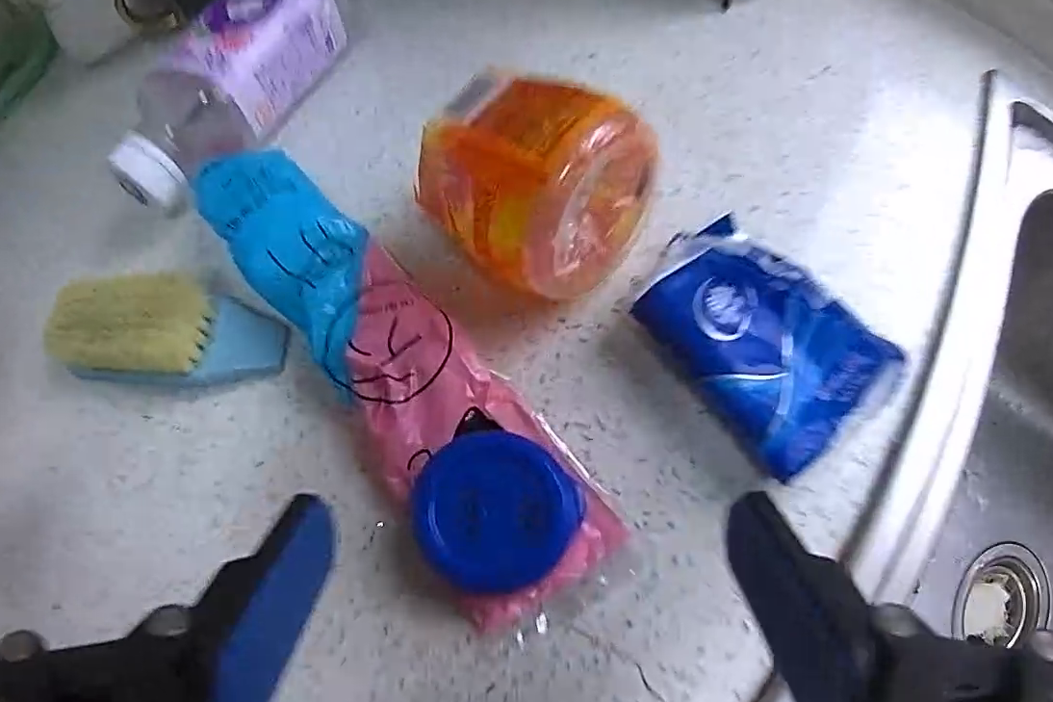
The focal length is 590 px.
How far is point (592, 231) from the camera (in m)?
0.16
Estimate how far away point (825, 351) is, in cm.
15.3
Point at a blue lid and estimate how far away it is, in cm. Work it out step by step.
Location: (498, 512)
Opposite edges: (435, 453), (551, 569)
Apparent size = √((551 − 435)² + (569 − 453)²) = 164 px
Physical size ≈ 4.2 cm
Depth = focal length × physical size / apparent size = 590 × 4.2 / 164 = 15.1 cm
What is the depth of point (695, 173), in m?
0.21
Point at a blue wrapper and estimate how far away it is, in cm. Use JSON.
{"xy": [781, 360], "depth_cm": 15.4}
